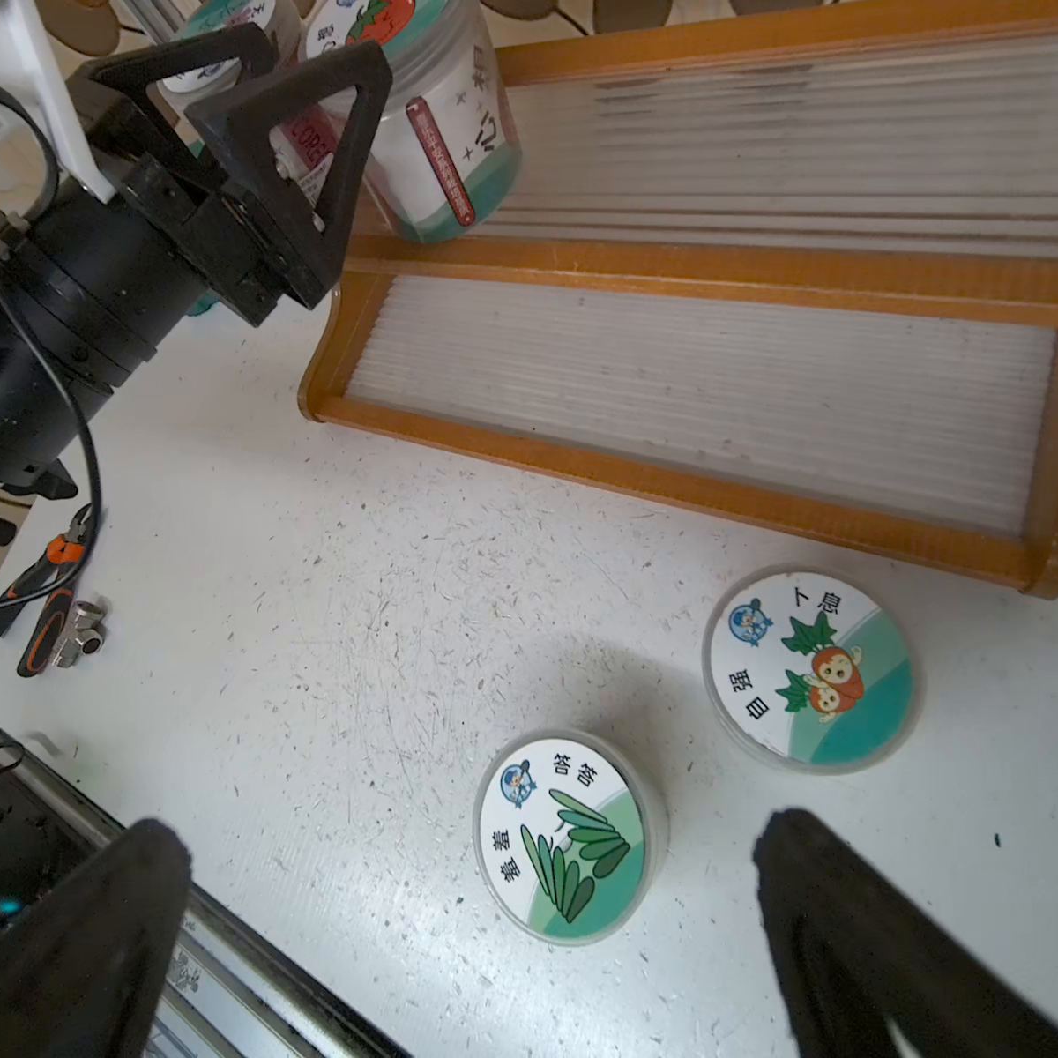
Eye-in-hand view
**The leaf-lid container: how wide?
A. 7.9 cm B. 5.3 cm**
A

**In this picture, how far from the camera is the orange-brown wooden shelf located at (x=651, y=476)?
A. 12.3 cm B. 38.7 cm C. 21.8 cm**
B

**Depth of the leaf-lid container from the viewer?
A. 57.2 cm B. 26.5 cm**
B

